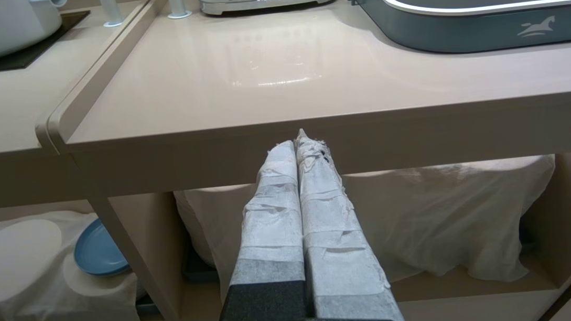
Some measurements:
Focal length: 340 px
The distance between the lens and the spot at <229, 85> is 0.480 metres.
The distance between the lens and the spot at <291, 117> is 0.398 metres.
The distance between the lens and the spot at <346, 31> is 0.609 metres.
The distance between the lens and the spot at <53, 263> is 0.759 metres.
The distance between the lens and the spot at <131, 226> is 0.552 metres.
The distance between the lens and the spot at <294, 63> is 0.519 metres.
